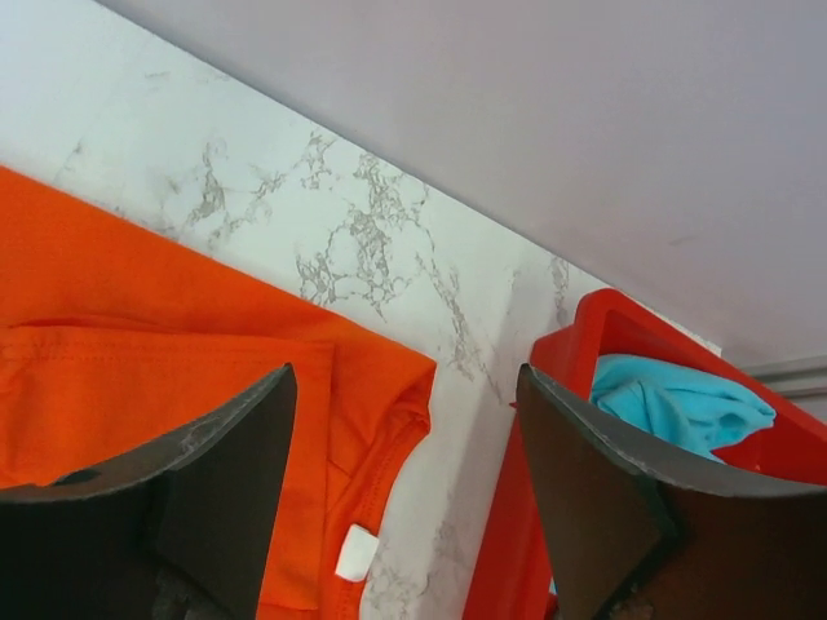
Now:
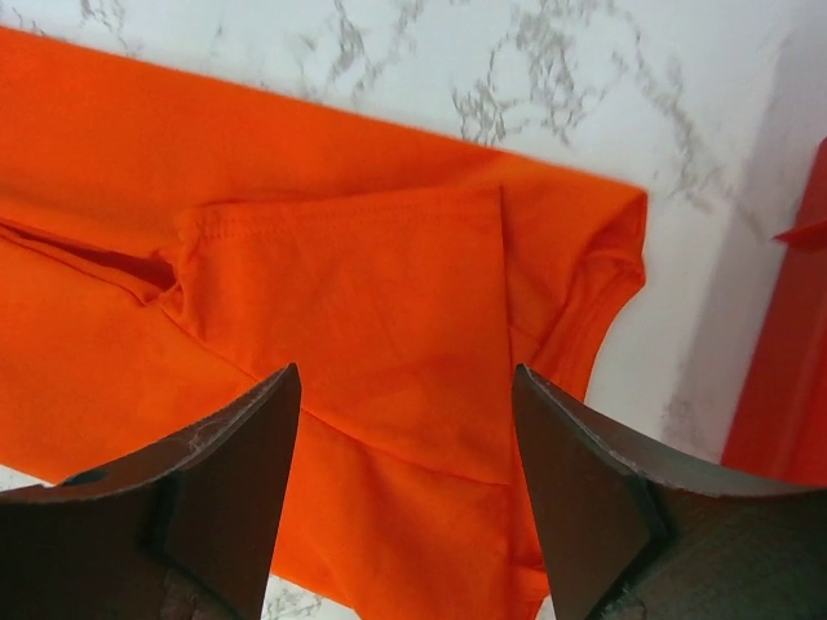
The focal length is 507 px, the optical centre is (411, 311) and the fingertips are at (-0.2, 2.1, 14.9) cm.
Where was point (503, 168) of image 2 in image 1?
[335, 328]
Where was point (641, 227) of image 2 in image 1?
[430, 388]
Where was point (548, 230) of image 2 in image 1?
[366, 384]
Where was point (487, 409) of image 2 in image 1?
[302, 539]
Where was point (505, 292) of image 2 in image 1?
[327, 433]
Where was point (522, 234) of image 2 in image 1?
[345, 385]
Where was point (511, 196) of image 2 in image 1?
[340, 353]
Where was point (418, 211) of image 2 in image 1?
[261, 355]
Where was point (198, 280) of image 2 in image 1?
[19, 403]
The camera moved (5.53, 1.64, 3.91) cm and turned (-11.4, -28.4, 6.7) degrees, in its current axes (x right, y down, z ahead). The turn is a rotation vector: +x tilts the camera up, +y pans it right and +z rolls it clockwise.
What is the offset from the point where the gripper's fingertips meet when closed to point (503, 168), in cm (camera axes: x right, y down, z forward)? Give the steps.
In image 1: (335, 328)
Lens distortion: small
Without the rotation = (335, 328) rotated by (11.4, 28.4, -6.7) degrees = (592, 216)
Parallax in x = 592 - 503 = 89 px
Pixels from centre = 592 - 411 = 181 px
Depth = (focal length * move right - pixels from centre * move ahead) / parallax = (507 * 5.53 - 181 * 3.91) / 89 = (2803.71 - 707.71) / 89 = 2096 / 89 = 23.6 cm
Right of the camera = (x - centre x) * depth / focal length = (503 - 411) * 23.6 / 507 = 4.3 cm
Down from the camera = (y - centre y) * depth / focal length = (168 - 311) * 23.6 / 507 = -6.7 cm
From the fingertips = (right, down, depth) - fingertips = (4.3, -6.7, 23.6) - (-0.2, 2.1, 14.9) = (4.5, -8.8, 8.7) cm
Would closing now pinch that exact spot? no
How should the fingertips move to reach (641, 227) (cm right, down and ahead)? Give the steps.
In image 1: (430, 388)
Lens distortion: small
Without the rotation = (430, 388) rotated by (11.4, 28.4, -6.7) degrees = (713, 269)
Parallax in x = 713 - 641 = 72 px
Pixels from centre = 713 - 411 = 302 px
Depth = (focal length * move right - pixels from centre * move ahead) / parallax = (507 * 5.53 - 302 * 3.91) / 72 = (2803.71 - 1180.82) / 72 = 1622.89 / 72 = 22.5 cm
Right of the camera = (x - centre x) * depth / focal length = (641 - 411) * 22.5 / 507 = 10.2 cm
Down from the camera = (y - centre y) * depth / focal length = (227 - 311) * 22.5 / 507 = -3.7 cm
From the fingertips = (right, down, depth) - fingertips = (10.2, -3.7, 22.5) - (-0.2, 2.1, 14.9) = (10.4, -5.8, 7.6) cm
Would closing now pinch that exact spot? no
